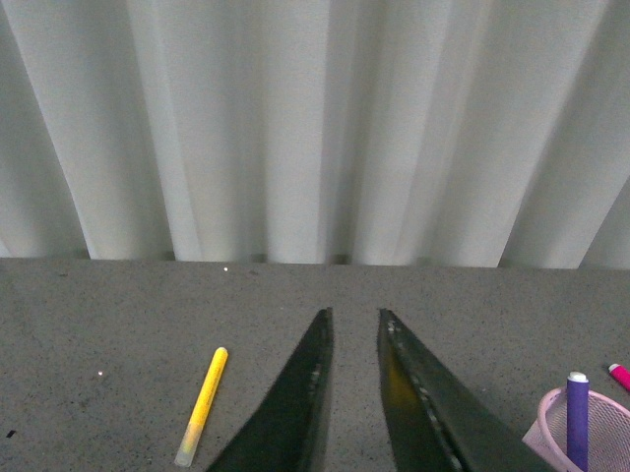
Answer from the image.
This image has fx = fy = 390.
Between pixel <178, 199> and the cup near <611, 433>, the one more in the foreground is the cup near <611, 433>.
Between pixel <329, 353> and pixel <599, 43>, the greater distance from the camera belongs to pixel <599, 43>.
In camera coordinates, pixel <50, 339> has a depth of forty-eight centimetres.
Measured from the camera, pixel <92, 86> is forty-seven centimetres away.
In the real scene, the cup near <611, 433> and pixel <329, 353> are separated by thirty-nine centimetres, point to point.
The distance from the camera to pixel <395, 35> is forty-five centimetres.
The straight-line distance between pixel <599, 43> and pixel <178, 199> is fifty-eight centimetres.
